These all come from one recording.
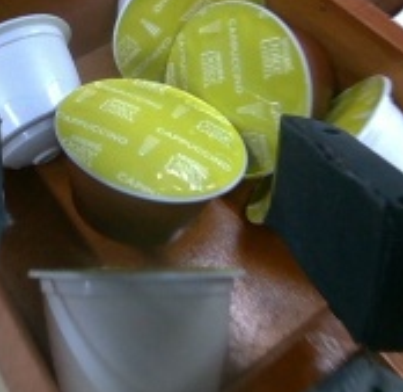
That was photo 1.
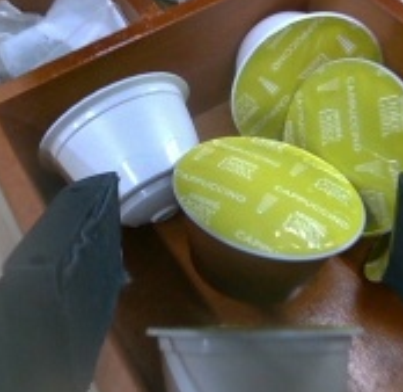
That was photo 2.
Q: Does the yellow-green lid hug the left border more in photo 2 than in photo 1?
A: no
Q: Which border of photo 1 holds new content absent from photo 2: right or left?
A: right
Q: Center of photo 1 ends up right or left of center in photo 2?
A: right
